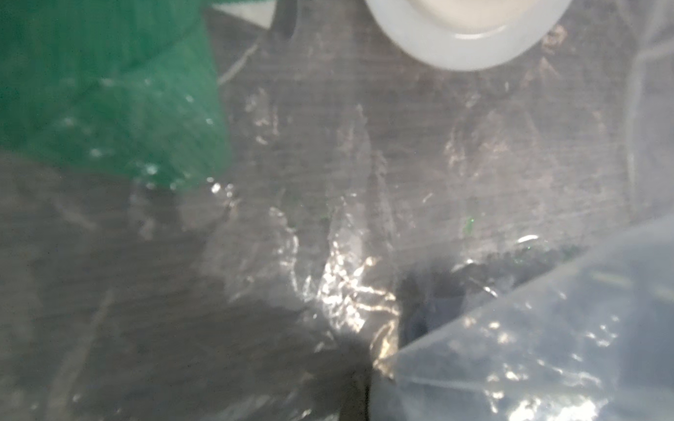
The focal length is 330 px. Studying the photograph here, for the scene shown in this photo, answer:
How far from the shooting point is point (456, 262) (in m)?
0.094

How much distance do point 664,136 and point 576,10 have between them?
5.4 centimetres

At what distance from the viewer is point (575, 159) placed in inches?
3.79

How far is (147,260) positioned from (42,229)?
0.018 meters

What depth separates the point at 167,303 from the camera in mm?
74

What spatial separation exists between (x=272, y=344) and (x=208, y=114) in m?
0.053

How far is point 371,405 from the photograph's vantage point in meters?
0.080

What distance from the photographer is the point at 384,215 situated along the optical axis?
0.276ft

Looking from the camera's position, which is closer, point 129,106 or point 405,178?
point 129,106

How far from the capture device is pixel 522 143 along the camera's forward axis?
0.297ft

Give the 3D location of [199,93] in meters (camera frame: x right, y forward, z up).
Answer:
(-0.026, 0.064, 0.020)

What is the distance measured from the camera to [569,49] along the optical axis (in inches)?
3.50

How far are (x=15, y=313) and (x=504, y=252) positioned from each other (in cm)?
11.7

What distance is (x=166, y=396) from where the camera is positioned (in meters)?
0.077

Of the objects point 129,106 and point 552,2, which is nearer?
point 129,106

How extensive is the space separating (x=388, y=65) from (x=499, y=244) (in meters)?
0.059

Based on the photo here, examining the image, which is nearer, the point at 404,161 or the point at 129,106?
the point at 129,106

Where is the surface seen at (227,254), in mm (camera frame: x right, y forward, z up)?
(-24, 75, -9)

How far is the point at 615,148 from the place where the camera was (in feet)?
0.326

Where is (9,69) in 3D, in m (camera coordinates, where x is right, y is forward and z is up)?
(-0.052, 0.056, 0.021)
